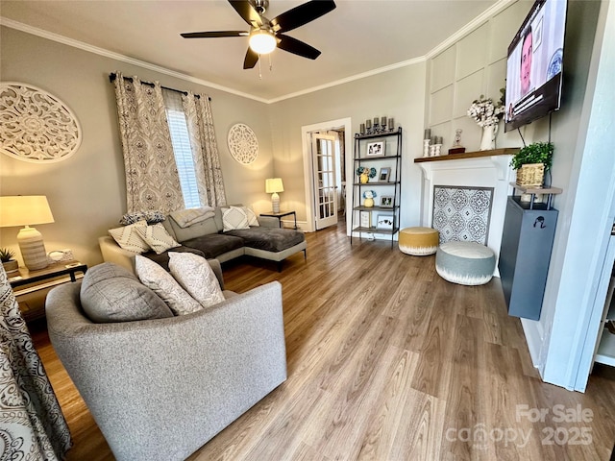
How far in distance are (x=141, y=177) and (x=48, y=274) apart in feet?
4.90

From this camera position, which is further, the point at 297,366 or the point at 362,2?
the point at 362,2

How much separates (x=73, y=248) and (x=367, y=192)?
412 centimetres

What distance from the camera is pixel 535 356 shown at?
1.54 m

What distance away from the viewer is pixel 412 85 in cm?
367

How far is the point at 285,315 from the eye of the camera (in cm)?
220

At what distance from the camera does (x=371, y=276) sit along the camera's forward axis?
292 cm

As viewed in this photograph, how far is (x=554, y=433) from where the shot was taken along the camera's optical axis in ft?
3.73

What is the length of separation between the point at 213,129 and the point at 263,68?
1190 mm

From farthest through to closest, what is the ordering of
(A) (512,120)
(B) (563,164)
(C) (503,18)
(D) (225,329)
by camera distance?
(C) (503,18)
(A) (512,120)
(B) (563,164)
(D) (225,329)

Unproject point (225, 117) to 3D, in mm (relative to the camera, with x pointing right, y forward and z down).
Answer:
(-1415, 4223, -1944)

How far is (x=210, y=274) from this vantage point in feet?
4.78

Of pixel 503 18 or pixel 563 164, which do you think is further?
pixel 503 18

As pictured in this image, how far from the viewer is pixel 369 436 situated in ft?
3.82

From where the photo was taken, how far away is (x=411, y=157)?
12.7ft

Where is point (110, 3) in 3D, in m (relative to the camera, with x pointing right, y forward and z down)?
(-1.69, 2.10, -1.95)

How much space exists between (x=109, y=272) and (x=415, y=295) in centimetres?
241

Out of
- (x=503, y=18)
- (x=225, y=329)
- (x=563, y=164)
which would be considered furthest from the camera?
(x=503, y=18)

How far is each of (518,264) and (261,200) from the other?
168 inches

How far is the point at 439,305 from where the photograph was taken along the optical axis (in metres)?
2.22

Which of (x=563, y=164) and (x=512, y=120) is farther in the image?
(x=512, y=120)

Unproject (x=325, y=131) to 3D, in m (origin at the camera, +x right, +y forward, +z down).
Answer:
(0.36, 4.97, -2.02)

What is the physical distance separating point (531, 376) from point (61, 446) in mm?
2460
